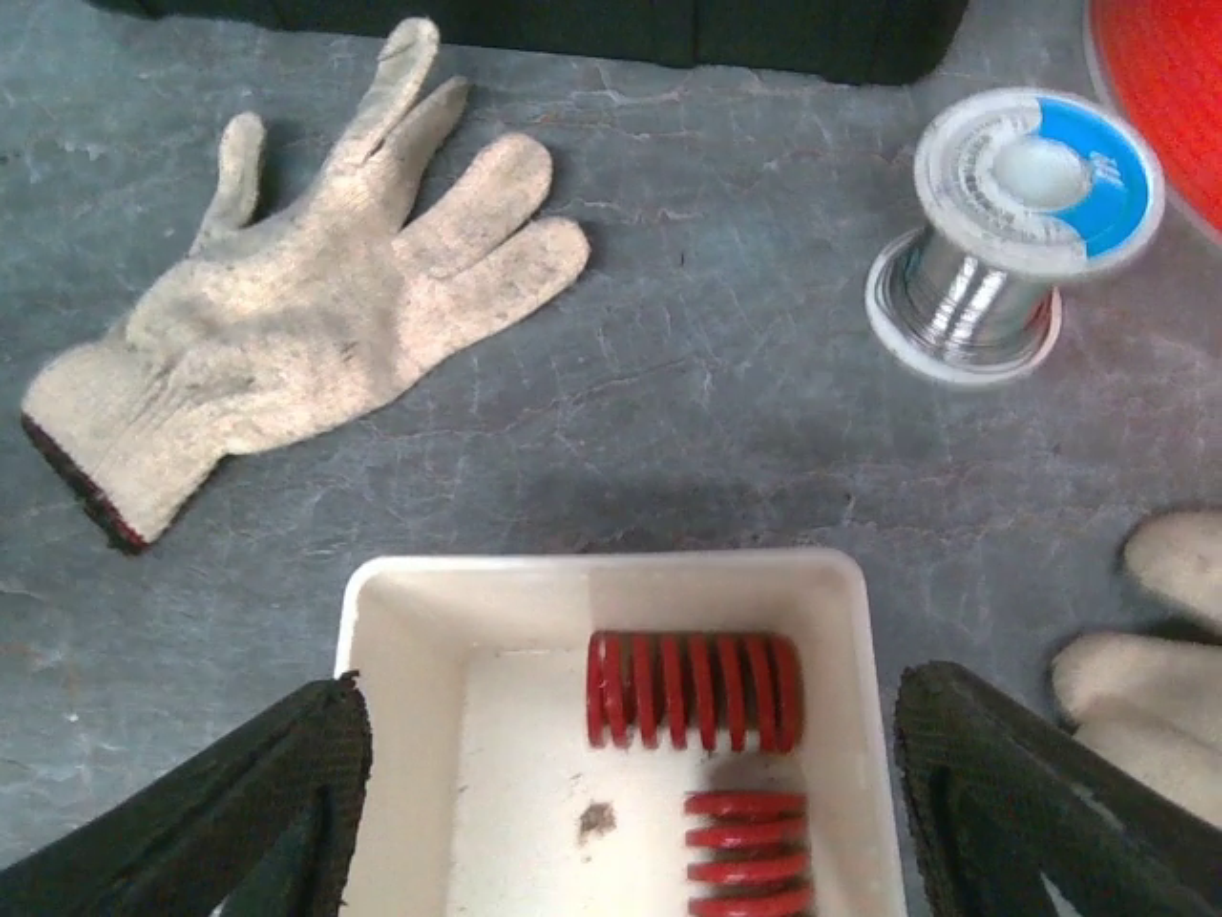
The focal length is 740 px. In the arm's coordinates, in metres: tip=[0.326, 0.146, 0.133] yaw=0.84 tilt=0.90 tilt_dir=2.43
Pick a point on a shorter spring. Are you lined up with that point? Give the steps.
Shorter spring: at (751, 835)
Spot straight below the gripper: (628, 751)
Error right in the picture ≈ 0.028 m
Error up in the picture ≈ -0.018 m
Picture right, in the arm's axes = (cos(yaw), sin(yaw)) = (cos(0.84), sin(0.84)) = (0.667, 0.745)
Picture up, in the arm's axes = (-sin(yaw), cos(yaw)) = (-0.745, 0.667)
Move = error right × picture right + error up × picture up = 0.028 × (0.667, 0.745) + (-0.018) × (-0.745, 0.667) = (0.032, 0.009) m
Target = tip + move = (0.326, 0.146) + (0.032, 0.009) = (0.358, 0.155) m
Length of the move = √(0.032² + 0.009²) = 0.033 m
Lined up (within 0.02 m)? 0.033 ≥ 0.02, so no
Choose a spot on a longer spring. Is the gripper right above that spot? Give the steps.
Longer spring: at (692, 688)
Spot straight below the gripper: (628, 751)
Error right in the picture ≈ 0.016 m
Error up in the picture ≈ 0.015 m
Picture right, in the arm's axes = (cos(yaw), sin(yaw)) = (cos(0.84), sin(0.84)) = (0.667, 0.745)
Picture up, in the arm's axes = (-sin(yaw), cos(yaw)) = (-0.745, 0.667)
Move = error right × picture right + error up × picture up = 0.016 × (0.667, 0.745) + 0.015 × (-0.745, 0.667) = (-0.001, 0.022) m
Target = tip + move = (0.326, 0.146) + (-0.001, 0.022) = (0.325, 0.168) m
Length of the move = √((-0.001)² + 0.022²) = 0.022 m
Lined up (within 0.02 m)? 0.022 ≥ 0.02, so no
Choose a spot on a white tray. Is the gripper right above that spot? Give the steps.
White tray: at (602, 570)
Spot straight below the gripper: (628, 751)
Error right in the picture ≈ -0.005 m
Error up in the picture ≈ 0.034 m
Picture right, in the arm's axes = (cos(yaw), sin(yaw)) = (cos(0.84), sin(0.84)) = (0.667, 0.745)
Picture up, in the arm's axes = (-sin(yaw), cos(yaw)) = (-0.745, 0.667)
Move = error right × picture right + error up × picture up = -0.005 × (0.667, 0.745) + 0.034 × (-0.745, 0.667) = (-0.029, 0.019) m
Target = tip + move = (0.326, 0.146) + (-0.029, 0.019) = (0.297, 0.165) m
Length of the move = √((-0.029)² + 0.019²) = 0.035 m
Lined up (within 0.02 m)? 0.035 ≥ 0.02, so no
